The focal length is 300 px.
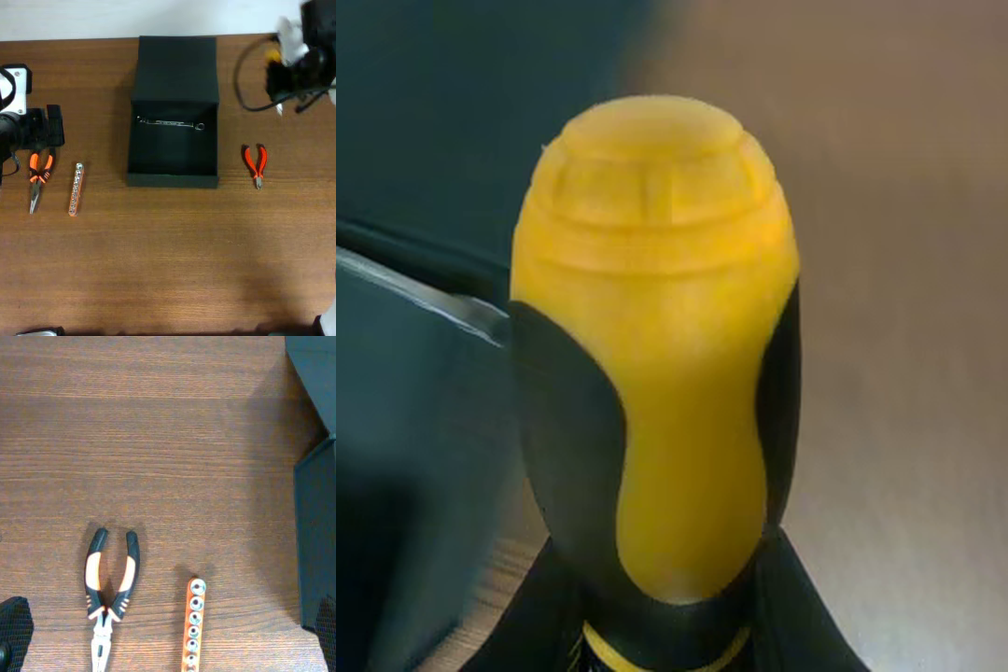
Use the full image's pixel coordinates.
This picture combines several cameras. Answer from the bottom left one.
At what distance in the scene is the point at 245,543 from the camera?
0.337 m

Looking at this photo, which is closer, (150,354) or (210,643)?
(210,643)

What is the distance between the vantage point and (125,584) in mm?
307

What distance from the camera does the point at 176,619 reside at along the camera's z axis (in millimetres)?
317

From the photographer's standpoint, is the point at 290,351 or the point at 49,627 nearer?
the point at 49,627

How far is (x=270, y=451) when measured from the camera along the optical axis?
36.3 cm

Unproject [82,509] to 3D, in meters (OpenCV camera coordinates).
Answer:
(-0.096, 0.006, 0.343)

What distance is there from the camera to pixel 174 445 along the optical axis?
1.190ft

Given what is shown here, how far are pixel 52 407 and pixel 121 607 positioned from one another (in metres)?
0.250

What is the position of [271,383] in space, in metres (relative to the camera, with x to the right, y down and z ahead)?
(0.133, -0.154, 0.385)

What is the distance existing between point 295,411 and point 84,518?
0.944ft

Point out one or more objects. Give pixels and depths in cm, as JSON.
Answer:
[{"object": "rail", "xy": [192, 625], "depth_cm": 29.9}, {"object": "pliers", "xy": [93, 569], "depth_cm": 31.0}]

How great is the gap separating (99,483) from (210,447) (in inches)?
5.40

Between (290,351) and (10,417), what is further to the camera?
(290,351)

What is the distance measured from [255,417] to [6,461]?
0.303 m

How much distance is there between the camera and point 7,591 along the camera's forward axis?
1.054ft

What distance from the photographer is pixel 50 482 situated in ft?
1.148

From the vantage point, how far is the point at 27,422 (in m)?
0.367
